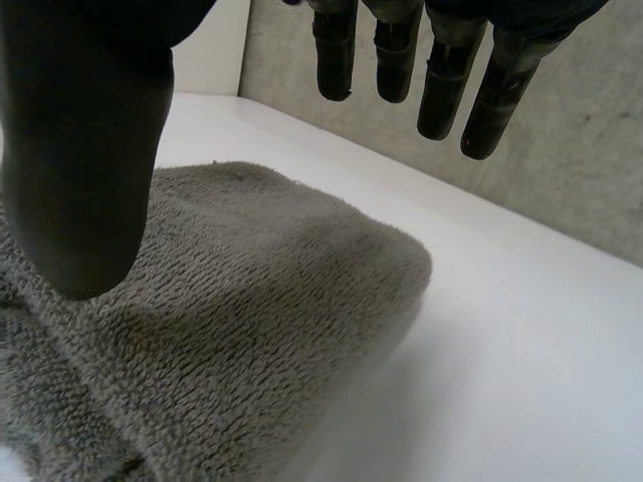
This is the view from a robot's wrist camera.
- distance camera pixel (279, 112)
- Approx. 83.2 cm
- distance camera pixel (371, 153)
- Approx. 71.3 cm
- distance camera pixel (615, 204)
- Approx. 51.8 cm
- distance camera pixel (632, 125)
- Approx. 49.0 cm
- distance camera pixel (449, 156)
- Approx. 64.3 cm
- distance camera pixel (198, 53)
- Approx. 78.7 cm
